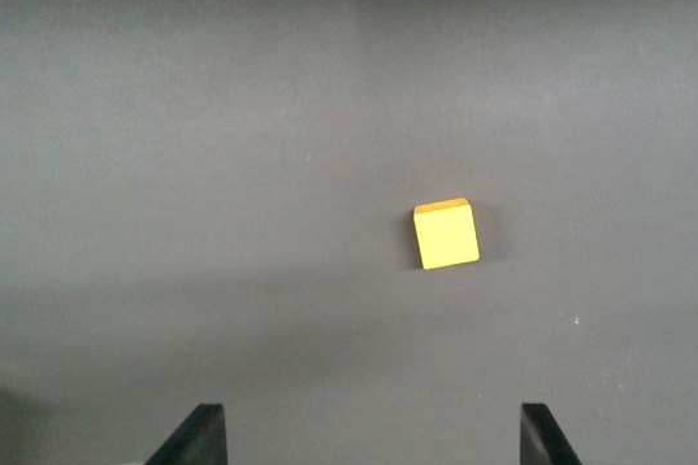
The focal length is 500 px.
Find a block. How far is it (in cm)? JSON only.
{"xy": [446, 234], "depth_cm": 43.9}
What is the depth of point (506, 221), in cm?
48.6
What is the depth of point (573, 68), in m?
0.455
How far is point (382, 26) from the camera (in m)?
0.453
